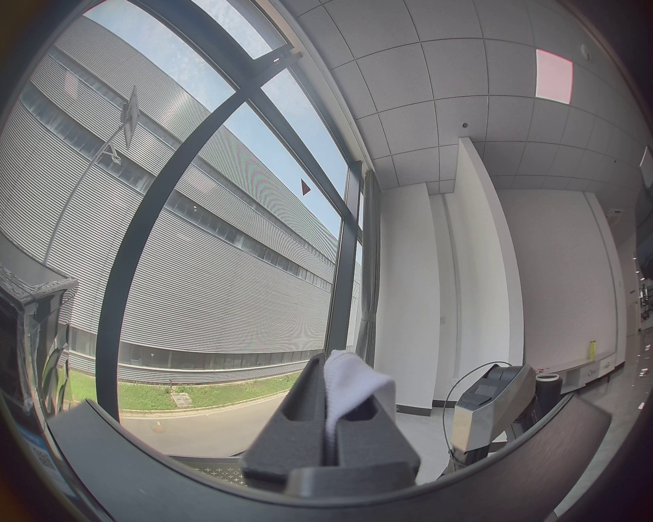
What's the distance to the surface at (178, 273) from the camera position, in m?
Seen from the camera, the surface at (178, 273) lies at a depth of 0.5 metres.
Tell which is farther away: the surface at (435, 263) or the surface at (457, 199).
Of the pair the surface at (435, 263) and the surface at (457, 199), the one farther out is the surface at (457, 199).
depth check: the surface at (377, 135) vs the surface at (412, 406), which is farther
Of the surface at (377, 135) and the surface at (412, 406), the one with the larger depth is the surface at (377, 135).
From this vantage point, how far off is the surface at (422, 144), in m?
From the viewpoint of this photo, the surface at (422, 144) is 1.7 metres away.
